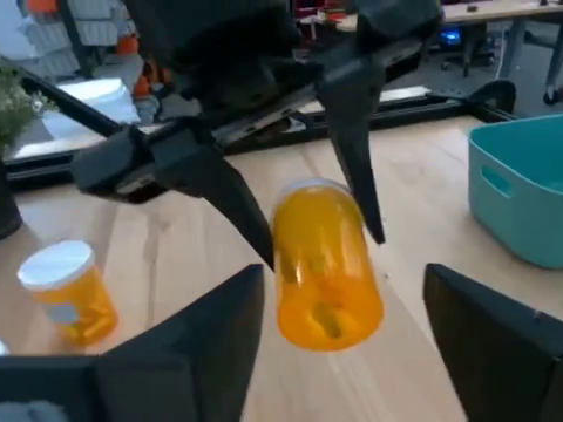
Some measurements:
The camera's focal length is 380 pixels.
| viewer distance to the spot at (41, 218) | 44.8 cm. |
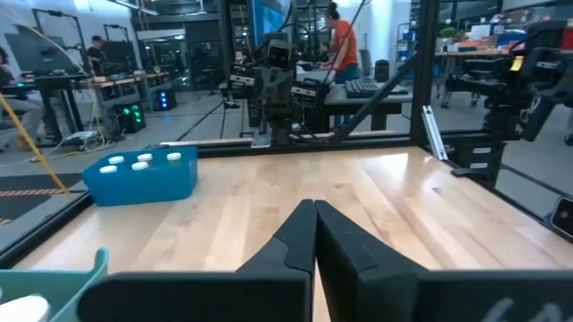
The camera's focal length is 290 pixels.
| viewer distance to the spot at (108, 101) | 403.0 cm. |
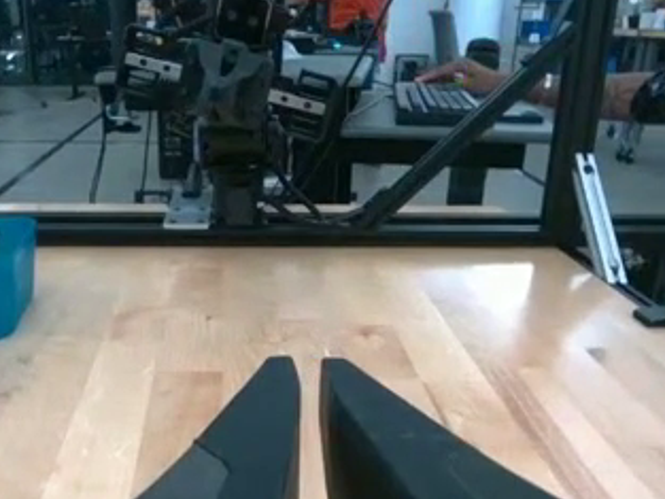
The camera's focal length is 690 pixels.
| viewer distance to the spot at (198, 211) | 79.2 cm. |
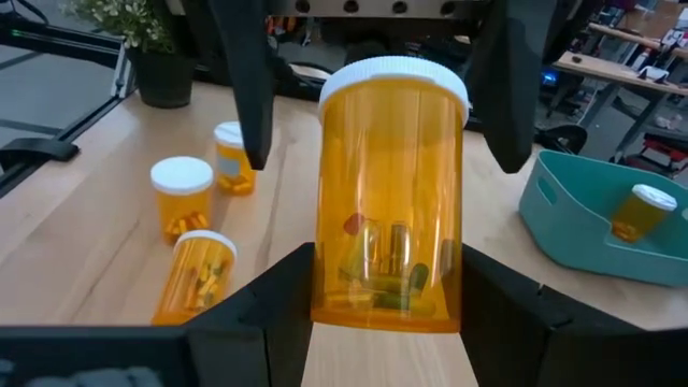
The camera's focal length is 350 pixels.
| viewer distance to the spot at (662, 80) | 244.5 cm. |
